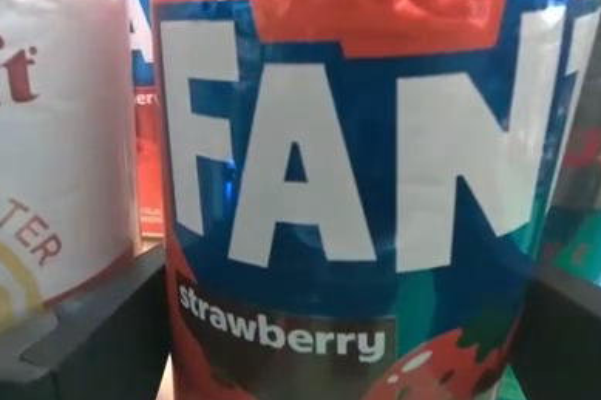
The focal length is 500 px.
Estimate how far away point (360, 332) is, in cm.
6.8
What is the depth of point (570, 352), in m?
0.078
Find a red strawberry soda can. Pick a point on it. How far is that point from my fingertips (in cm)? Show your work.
Where the fingertips would meet: at (335, 266), depth ≈ 11.0 cm
Red strawberry soda can: at (374, 20), depth ≈ 5.5 cm
Ahead = object depth - fingertip depth = 5.5 - 11.0 = -5.5 cm
Right of the fingertips ≈ -0.1 cm
Down from the fingertips ≈ -3.6 cm
Distance = √(ahead² + right² + down²) = √((-5.5)² + (-0.1)² + (-3.6)²) = 6.6 cm
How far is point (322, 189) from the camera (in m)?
0.062
